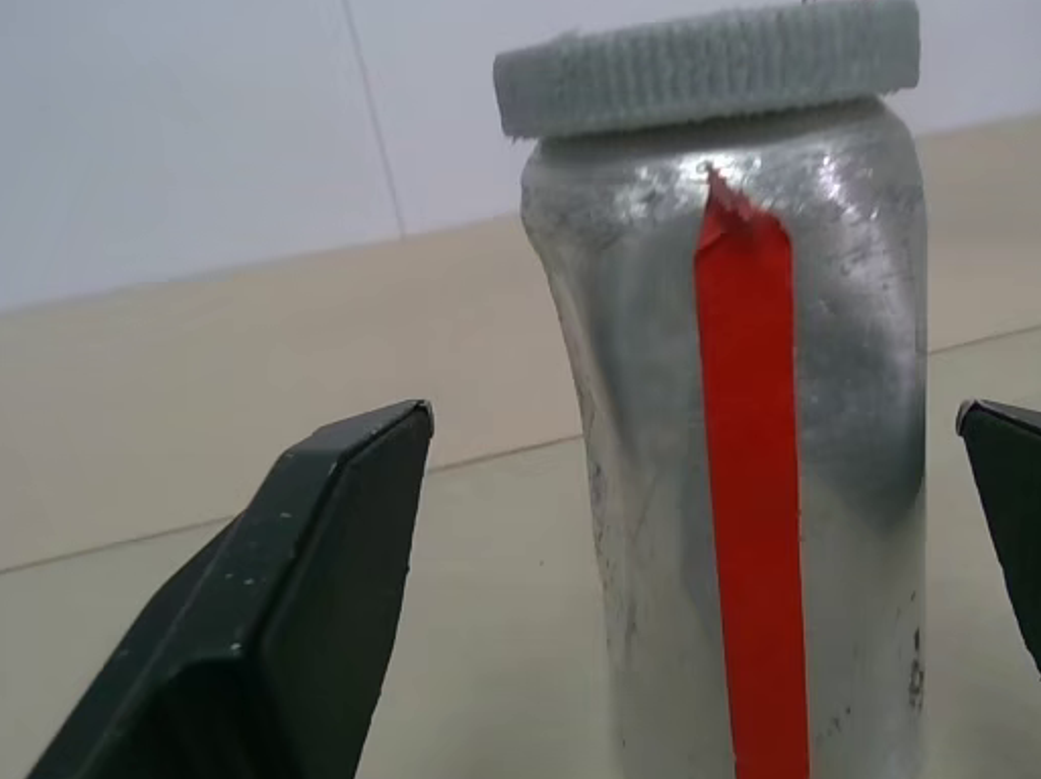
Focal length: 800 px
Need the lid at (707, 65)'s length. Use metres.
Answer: Approximately 0.046 meters.
